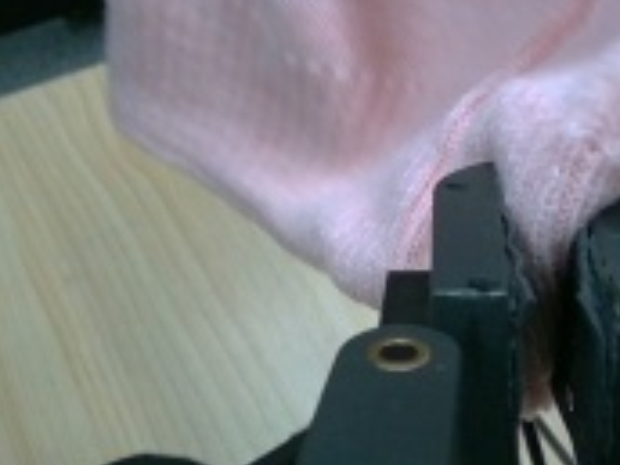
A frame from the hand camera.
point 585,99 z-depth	0.090 metres
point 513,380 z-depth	0.079 metres
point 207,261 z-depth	0.428 metres
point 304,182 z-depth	0.164 metres
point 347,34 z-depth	0.151 metres
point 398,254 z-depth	0.137 metres
